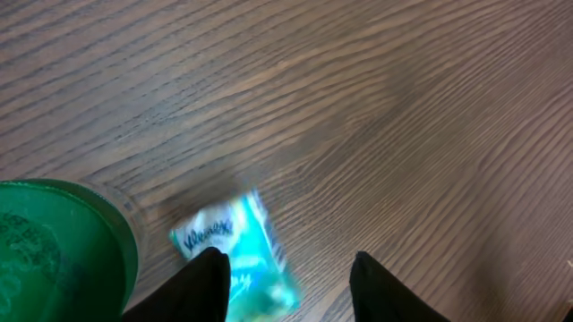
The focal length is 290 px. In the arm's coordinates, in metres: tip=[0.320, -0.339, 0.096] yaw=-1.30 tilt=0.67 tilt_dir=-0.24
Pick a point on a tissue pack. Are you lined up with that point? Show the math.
Tissue pack: pixel (237, 260)
Where the gripper would land if it went straight down: (231, 230)
Error right in the image ≈ 0.003 m
Error up in the image ≈ -0.018 m
Image right, in the arm's axes = (cos(yaw), sin(yaw)) = (cos(-1.30), sin(-1.30)) = (0.267, -0.964)
Image up, in the arm's axes = (-sin(yaw), cos(yaw)) = (0.964, 0.267)
Move = error right * image right + error up * image up = 0.003 * (0.267, -0.964) + (-0.018) * (0.964, 0.267) = (-0.017, -0.008) m
Target = tip + move = (0.320, -0.339) + (-0.017, -0.008) = (0.303, -0.347) m
Length of the move = sqrt((-0.017)^2 + (-0.008)^2) = 0.019 m
Lined up (within 0.02 m)? 0.019 < 0.02, so yes
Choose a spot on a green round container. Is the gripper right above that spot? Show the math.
Green round container: pixel (54, 255)
Where the gripper would land if it went straight down: (231, 230)
Error right in the image ≈ -0.068 m
Error up in the image ≈ 0.004 m
Image right, in the arm's axes = (cos(yaw), sin(yaw)) = (cos(-1.30), sin(-1.30)) = (0.267, -0.964)
Image up, in the arm's axes = (-sin(yaw), cos(yaw)) = (0.964, 0.267)
Move = error right * image right + error up * image up = -0.068 * (0.267, -0.964) + 0.004 * (0.964, 0.267) = (-0.014, 0.067) m
Target = tip + move = (0.320, -0.339) + (-0.014, 0.067) = (0.306, -0.272) m
Length of the move = sqrt((-0.014)^2 + 0.067^2) = 0.068 m
Lined up (within 0.02 m)? 0.068 >= 0.02, so no
